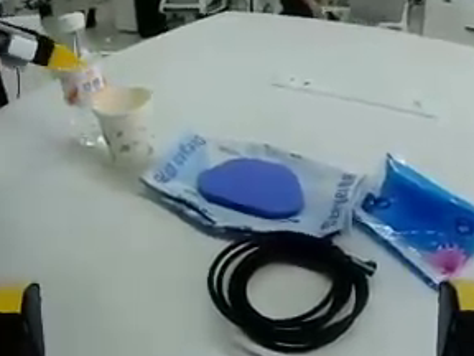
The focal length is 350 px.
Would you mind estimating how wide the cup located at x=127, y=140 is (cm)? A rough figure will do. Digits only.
5
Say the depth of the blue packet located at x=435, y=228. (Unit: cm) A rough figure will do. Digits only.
27
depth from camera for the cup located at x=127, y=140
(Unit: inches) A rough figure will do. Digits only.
15
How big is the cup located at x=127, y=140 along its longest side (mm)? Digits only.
94
